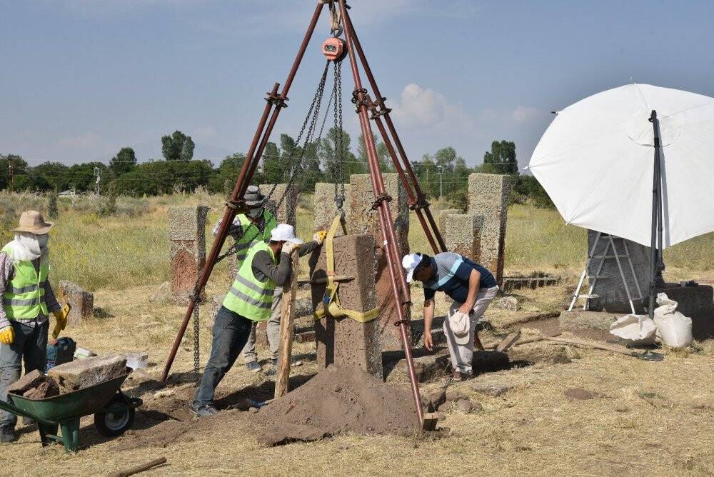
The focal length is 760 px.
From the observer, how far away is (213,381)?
663cm

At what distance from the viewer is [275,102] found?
7523mm

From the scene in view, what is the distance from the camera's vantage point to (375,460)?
5.20 meters

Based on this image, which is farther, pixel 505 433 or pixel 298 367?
pixel 298 367

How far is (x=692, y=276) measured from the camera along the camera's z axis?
50.1 feet

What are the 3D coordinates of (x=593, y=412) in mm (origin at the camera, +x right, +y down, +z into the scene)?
(1979, 1454, 6340)

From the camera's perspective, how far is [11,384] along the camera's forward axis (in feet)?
20.2

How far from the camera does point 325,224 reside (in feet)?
43.5

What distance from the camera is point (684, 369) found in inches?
314

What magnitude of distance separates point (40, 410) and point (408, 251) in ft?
19.2

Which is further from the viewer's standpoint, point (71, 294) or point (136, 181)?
point (136, 181)

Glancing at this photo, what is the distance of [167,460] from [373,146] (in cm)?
339

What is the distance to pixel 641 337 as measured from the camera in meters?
8.68

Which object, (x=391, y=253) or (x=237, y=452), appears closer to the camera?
(x=237, y=452)

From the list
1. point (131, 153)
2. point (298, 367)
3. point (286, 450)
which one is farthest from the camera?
point (131, 153)

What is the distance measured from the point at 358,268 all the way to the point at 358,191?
3.41m

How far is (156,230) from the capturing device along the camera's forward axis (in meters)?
22.2

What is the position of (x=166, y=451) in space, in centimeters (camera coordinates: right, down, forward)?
(-143, 159, 566)

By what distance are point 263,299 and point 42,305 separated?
1857mm

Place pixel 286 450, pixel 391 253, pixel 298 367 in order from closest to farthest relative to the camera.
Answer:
pixel 286 450 < pixel 391 253 < pixel 298 367

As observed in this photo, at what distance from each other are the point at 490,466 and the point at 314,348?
4.44m

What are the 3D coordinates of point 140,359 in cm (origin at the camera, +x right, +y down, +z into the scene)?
(-248, 138, 867)

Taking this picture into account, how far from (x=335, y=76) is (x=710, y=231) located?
189 inches
